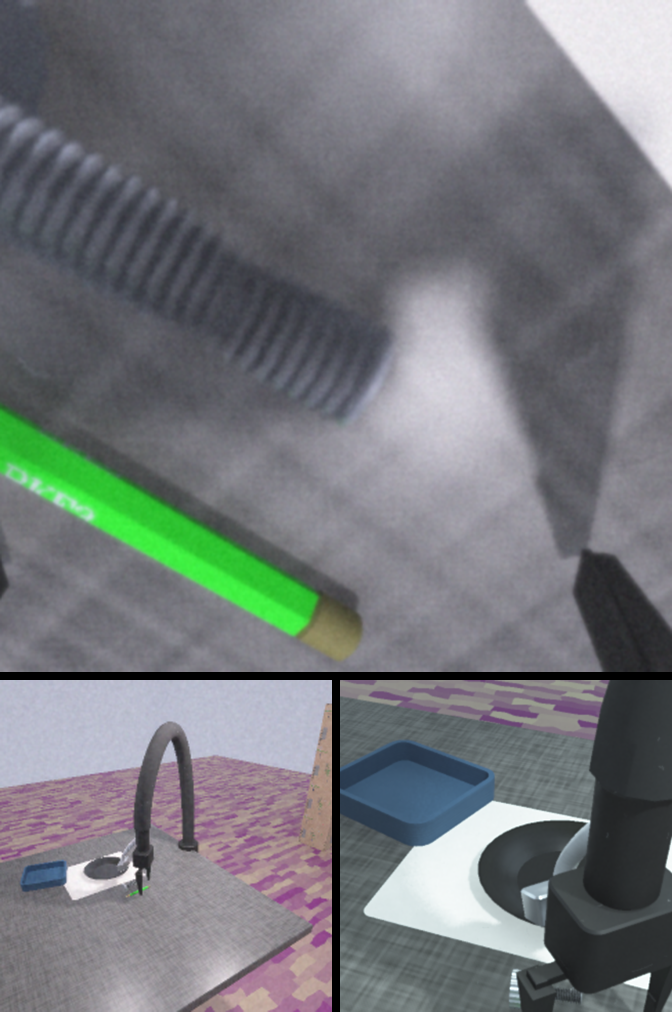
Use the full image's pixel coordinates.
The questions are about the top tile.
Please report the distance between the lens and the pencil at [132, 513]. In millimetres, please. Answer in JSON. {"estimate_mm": 81}
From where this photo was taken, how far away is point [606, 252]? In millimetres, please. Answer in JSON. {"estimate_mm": 72}
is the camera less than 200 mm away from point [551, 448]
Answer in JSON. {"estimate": true}
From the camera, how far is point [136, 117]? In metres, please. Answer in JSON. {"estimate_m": 0.067}
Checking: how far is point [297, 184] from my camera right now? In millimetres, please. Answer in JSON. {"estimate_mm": 70}
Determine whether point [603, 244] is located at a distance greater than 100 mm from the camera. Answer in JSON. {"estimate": false}
